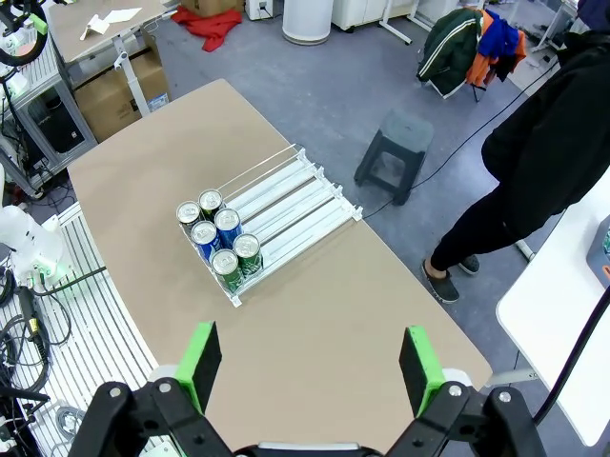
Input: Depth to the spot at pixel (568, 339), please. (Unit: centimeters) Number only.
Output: 74.1
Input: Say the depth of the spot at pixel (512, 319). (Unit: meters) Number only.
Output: 0.764
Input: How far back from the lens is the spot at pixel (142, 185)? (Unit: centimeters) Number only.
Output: 86.5
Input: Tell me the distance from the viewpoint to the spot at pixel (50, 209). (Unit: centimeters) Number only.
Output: 177.0
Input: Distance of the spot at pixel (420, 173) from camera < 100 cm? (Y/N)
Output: N
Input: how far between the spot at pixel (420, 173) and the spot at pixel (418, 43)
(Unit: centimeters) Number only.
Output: 154.3
